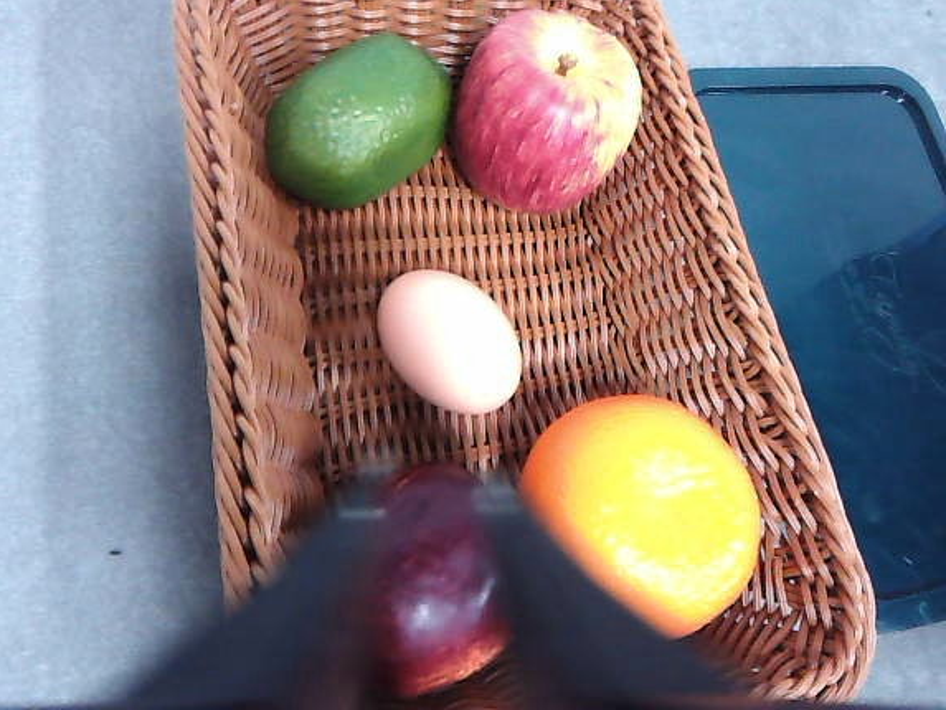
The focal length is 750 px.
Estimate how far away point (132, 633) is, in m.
0.250
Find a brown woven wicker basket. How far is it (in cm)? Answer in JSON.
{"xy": [628, 289], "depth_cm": 31.5}
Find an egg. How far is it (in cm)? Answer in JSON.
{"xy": [448, 339], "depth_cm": 25.9}
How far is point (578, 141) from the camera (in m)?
0.274
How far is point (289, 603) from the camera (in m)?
0.084
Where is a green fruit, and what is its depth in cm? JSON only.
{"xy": [360, 119], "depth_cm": 26.7}
